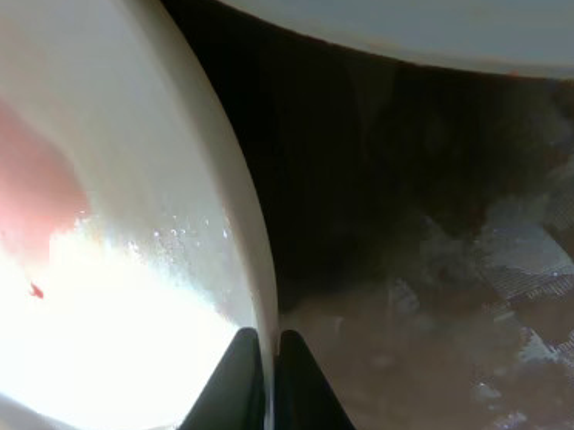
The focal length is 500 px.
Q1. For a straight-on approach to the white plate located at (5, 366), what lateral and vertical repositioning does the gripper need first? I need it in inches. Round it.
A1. Left by 3 inches and down by 2 inches

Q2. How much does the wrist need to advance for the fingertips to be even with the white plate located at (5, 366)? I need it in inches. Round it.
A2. 2 inches

